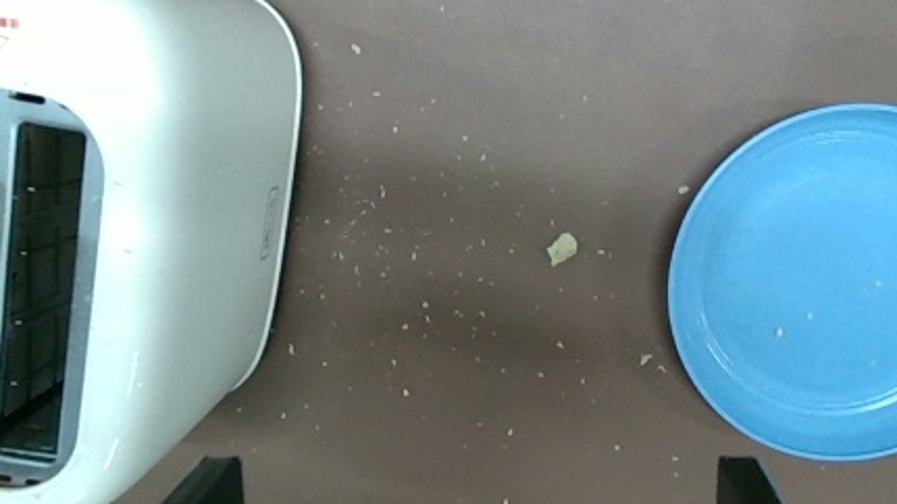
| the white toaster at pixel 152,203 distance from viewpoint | 29.2 cm. |
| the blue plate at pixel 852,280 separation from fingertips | 34.6 cm. |
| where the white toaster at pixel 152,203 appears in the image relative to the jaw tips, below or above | Above. |
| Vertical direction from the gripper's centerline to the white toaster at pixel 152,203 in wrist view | Up. |
